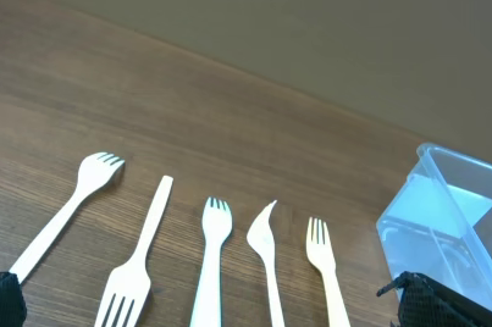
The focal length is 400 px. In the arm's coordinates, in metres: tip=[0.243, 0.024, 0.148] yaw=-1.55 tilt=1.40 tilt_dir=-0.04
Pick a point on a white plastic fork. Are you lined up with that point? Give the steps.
White plastic fork: pixel (99, 165)
Going straight down, the gripper lands: below the image
Gap right in the image: about -0.053 m
Gap up in the image: about 0.205 m
Image right, in the arm's axes = (cos(yaw), sin(yaw)) = (cos(-1.55), sin(-1.55)) = (0.021, -1.000)
Image up, in the arm's axes = (-sin(yaw), cos(yaw)) = (1.000, 0.021)
Move = gap right * image right + gap up * image up = -0.053 * (0.021, -1.000) + 0.205 * (1.000, 0.021) = (0.204, 0.057) m
New position = tip + move = (0.243, 0.024) + (0.204, 0.057) = (0.447, 0.081) m
Length of the move = sqrt(0.204^2 + 0.057^2) = 0.212 m
Lined up (within 0.02 m)? 0.212 >= 0.02, so no
